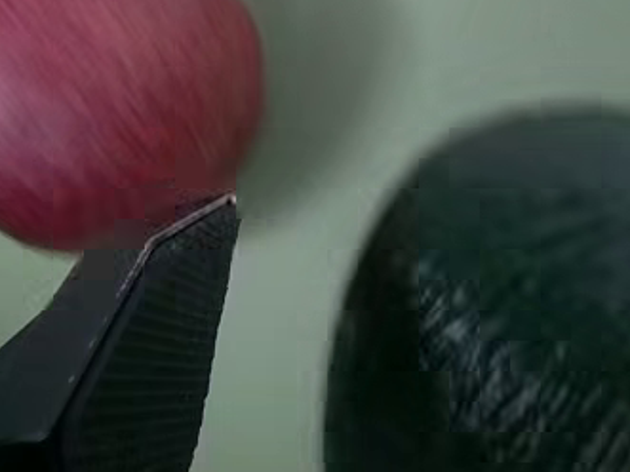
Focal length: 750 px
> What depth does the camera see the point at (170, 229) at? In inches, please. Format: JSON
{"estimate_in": 3.2}
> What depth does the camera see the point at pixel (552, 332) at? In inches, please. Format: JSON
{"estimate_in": 3.0}
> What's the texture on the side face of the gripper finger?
It has a row of fine parallel ridges.
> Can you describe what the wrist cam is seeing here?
A rounded pinkish-red object sits at the upper left, with a dark gripper finger reaching up to it. A big, dark, rounded object fills the lower right. Both are against a plain pale green surface, and the image is a bit blurry.
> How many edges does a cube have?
12 edges
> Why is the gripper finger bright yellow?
It isn't yellow, the finger is black or very dark grey.
